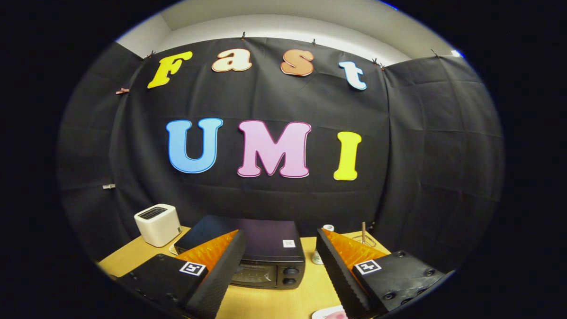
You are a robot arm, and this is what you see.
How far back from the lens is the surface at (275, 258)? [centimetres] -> About 28.4 cm.
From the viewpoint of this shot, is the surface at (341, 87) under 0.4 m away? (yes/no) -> no
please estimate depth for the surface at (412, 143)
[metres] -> Roughly 0.779 m.
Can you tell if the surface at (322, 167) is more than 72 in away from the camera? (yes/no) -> no
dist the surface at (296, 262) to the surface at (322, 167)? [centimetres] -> The distance is about 61.9 cm.
